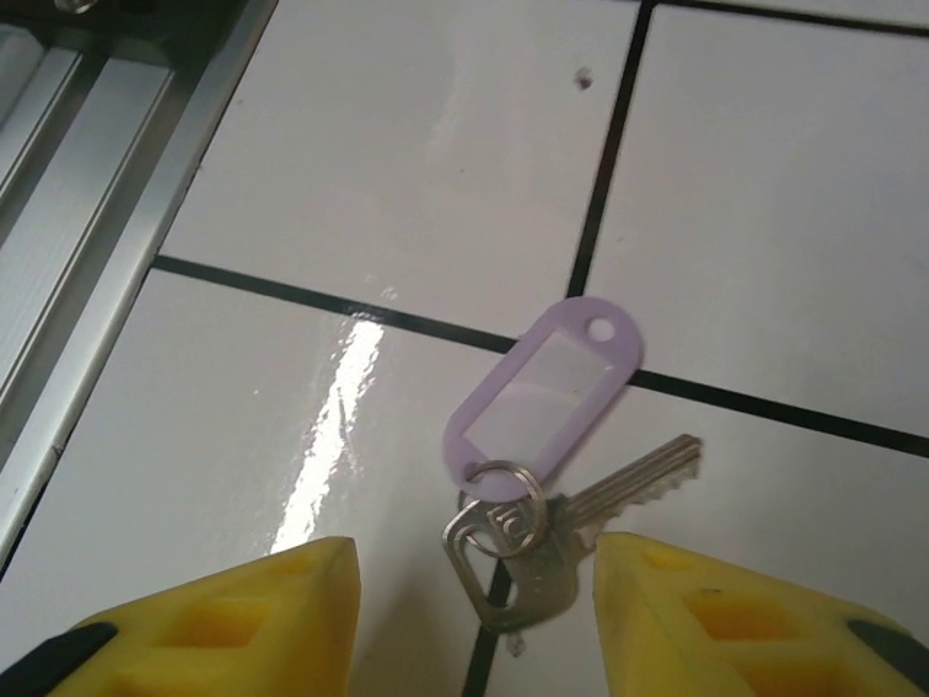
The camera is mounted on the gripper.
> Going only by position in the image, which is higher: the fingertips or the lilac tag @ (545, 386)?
the lilac tag @ (545, 386)
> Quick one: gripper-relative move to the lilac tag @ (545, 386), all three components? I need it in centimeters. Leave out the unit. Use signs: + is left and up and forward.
[-1.4, +1.5, +3.3]
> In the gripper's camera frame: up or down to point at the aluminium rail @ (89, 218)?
up
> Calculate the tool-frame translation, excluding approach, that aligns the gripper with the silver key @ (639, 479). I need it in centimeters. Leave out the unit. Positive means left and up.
[-3.2, +0.2]
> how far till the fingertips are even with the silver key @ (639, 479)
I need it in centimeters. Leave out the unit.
2.0
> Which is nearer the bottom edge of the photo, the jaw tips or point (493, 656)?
point (493, 656)
